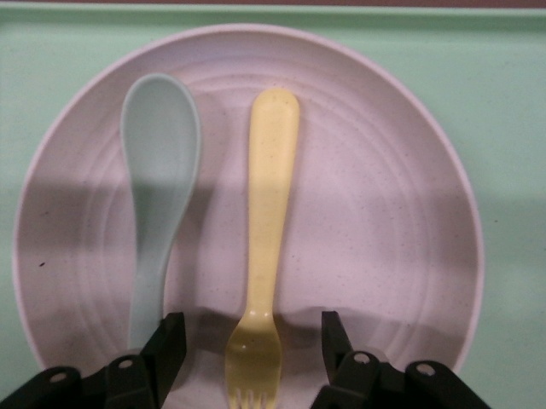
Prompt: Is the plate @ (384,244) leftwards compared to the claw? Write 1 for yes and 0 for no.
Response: 0

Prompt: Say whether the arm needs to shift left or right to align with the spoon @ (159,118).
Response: left

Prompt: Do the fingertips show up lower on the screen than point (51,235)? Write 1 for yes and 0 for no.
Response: 1

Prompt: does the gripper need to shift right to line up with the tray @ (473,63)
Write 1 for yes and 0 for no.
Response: 1

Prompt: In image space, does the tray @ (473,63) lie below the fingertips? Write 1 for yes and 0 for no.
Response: 0

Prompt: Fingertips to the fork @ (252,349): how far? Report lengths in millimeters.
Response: 17 millimeters

